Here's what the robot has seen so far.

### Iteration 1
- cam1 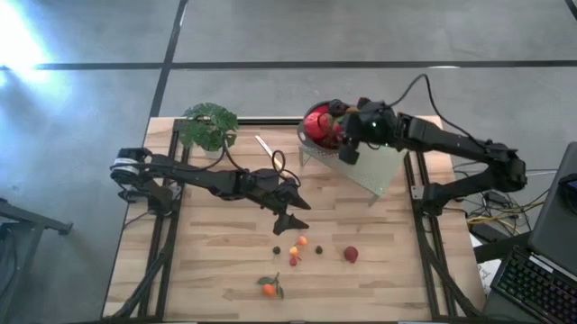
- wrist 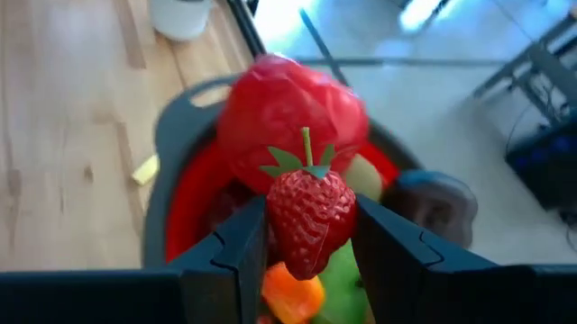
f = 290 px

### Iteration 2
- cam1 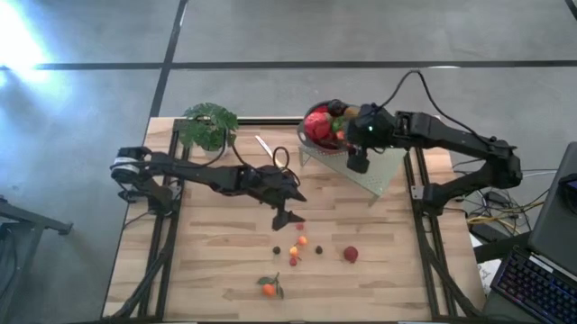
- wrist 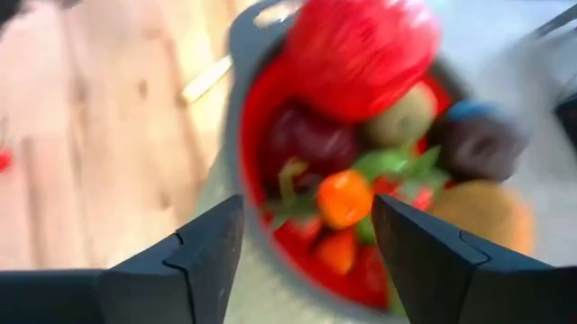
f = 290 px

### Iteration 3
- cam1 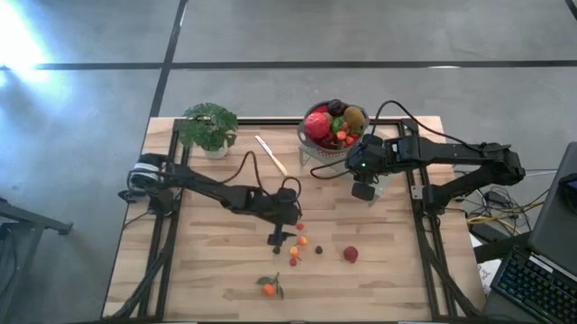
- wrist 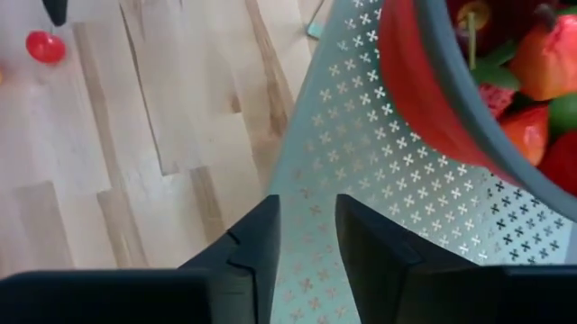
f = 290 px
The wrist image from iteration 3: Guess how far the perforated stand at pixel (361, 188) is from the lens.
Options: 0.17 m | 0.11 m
0.17 m
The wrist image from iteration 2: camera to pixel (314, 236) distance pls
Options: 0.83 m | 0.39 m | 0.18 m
0.18 m
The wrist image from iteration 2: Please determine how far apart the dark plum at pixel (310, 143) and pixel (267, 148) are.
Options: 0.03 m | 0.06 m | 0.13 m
0.03 m
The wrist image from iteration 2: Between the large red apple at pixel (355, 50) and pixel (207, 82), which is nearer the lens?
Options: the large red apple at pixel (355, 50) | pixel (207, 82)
the large red apple at pixel (355, 50)
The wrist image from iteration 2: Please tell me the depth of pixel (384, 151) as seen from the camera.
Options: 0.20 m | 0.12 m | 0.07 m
0.20 m
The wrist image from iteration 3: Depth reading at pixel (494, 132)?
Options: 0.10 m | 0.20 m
0.10 m
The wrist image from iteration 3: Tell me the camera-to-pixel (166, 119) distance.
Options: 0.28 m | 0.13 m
0.28 m
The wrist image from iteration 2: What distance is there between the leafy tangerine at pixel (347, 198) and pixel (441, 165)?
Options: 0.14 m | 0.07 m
0.07 m
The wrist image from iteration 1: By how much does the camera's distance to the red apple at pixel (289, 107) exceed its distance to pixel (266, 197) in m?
0.03 m
